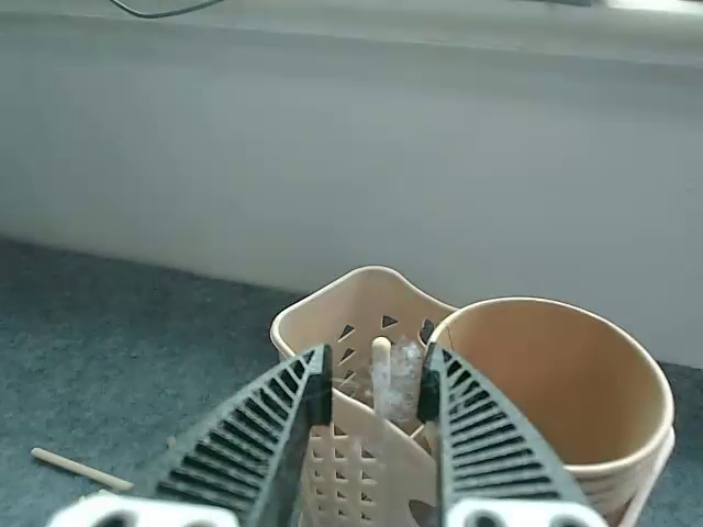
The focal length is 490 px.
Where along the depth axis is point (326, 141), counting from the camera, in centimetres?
Maybe 41.0 cm.

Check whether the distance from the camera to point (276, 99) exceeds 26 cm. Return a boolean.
True

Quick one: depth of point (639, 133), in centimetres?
Somewhere near 33.8 cm.

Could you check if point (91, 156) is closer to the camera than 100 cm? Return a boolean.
True

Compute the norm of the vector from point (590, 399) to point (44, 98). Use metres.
About 0.523 m, straight-line.

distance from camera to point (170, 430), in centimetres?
I'd say 35.6 cm.

